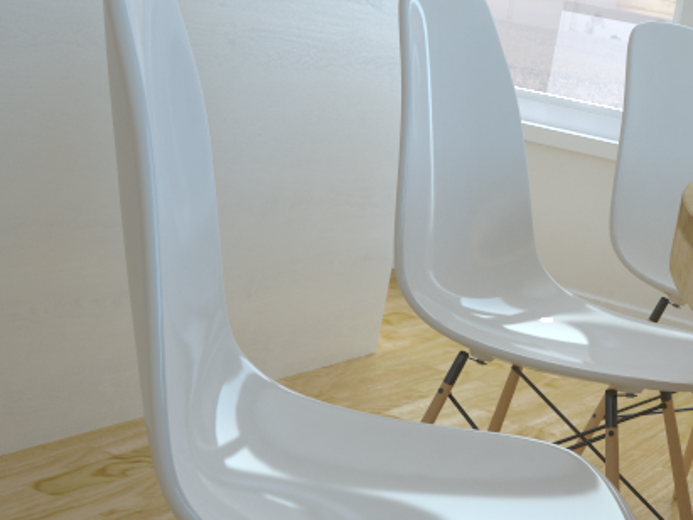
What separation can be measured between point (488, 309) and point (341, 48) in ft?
4.12

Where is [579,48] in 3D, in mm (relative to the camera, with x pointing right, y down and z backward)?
(713, -648, -4511)

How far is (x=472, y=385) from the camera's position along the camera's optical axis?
3495mm

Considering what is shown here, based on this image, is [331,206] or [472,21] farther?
[331,206]

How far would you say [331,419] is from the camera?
140 cm

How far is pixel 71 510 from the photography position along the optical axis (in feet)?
7.76

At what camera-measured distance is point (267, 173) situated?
3.04 meters

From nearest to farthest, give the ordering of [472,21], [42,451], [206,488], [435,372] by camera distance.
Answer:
[206,488], [472,21], [42,451], [435,372]

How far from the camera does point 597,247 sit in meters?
4.43

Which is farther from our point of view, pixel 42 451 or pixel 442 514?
pixel 42 451

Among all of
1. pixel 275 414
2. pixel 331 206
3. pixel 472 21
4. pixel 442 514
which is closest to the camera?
pixel 442 514

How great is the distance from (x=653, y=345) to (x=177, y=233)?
0.93 meters

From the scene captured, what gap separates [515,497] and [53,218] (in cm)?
139

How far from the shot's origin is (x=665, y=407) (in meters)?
2.00

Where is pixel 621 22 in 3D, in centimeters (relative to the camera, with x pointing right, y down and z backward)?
(83, -72, -444)

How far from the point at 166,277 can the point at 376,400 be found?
202 cm

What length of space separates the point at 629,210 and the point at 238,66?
31.9 inches

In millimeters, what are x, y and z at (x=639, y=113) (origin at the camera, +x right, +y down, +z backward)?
(514, -255, -2576)

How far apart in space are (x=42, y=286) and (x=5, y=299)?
0.08 m

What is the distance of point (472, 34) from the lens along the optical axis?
2.07 meters

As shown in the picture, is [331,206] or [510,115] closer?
[510,115]

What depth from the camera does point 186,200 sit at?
130cm

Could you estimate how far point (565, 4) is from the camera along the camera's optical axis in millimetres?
4524
